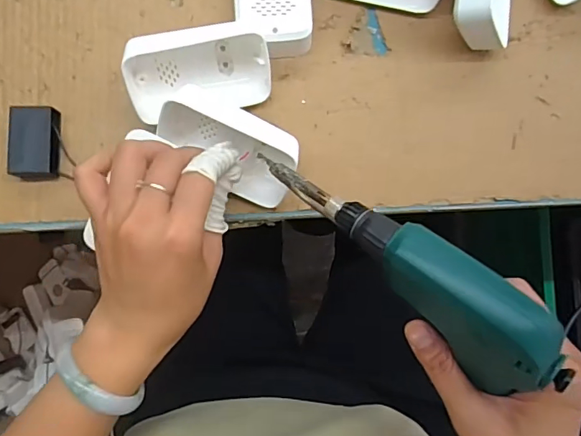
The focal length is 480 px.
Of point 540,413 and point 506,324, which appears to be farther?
point 540,413

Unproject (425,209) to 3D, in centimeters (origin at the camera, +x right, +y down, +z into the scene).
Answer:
(10.2, -0.7, 35.9)

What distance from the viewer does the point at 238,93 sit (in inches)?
13.29

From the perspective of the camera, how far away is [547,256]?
0.78 meters

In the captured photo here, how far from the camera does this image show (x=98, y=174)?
0.28 meters

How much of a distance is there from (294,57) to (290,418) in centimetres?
27.1

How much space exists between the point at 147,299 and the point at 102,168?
0.08m

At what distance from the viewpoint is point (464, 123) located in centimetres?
36.3

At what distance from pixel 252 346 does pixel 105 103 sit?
11.43 inches

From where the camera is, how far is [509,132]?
14.35 inches

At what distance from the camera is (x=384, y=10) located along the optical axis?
0.37m

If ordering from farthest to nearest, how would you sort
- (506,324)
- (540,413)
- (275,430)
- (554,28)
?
(554,28) → (275,430) → (540,413) → (506,324)

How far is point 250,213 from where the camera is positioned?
0.35 m

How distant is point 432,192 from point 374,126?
0.07 m

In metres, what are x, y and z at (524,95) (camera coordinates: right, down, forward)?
(0.181, -0.095, 0.366)

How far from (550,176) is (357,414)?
235 millimetres

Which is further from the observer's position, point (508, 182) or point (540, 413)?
point (508, 182)

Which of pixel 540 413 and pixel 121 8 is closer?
pixel 540 413

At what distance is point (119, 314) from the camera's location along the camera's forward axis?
279 mm

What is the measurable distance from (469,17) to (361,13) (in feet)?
0.27

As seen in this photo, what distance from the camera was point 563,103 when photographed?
1.197 ft

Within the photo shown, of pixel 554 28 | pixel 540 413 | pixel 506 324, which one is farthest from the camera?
pixel 554 28

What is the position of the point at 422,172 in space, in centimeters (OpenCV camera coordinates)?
(10.0, -3.5, 36.1)
